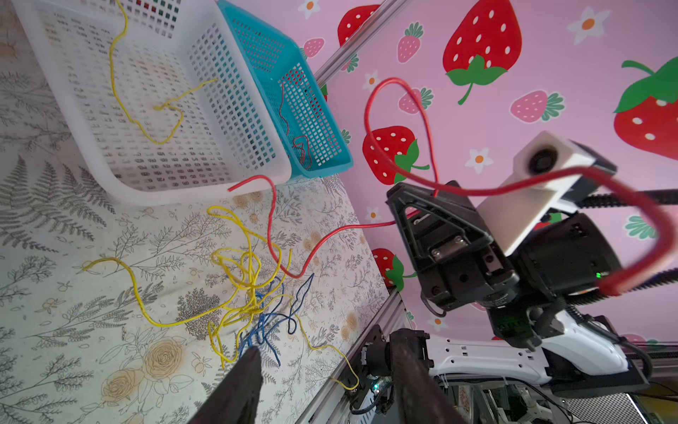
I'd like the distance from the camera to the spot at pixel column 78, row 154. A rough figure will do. 28 cm
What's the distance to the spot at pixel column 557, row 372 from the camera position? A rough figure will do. 39 cm
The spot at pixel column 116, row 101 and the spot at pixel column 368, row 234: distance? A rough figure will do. 69 cm
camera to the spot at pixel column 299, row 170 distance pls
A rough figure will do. 44 cm
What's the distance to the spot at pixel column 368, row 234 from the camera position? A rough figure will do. 83 cm
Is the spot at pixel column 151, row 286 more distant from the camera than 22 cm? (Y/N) Y
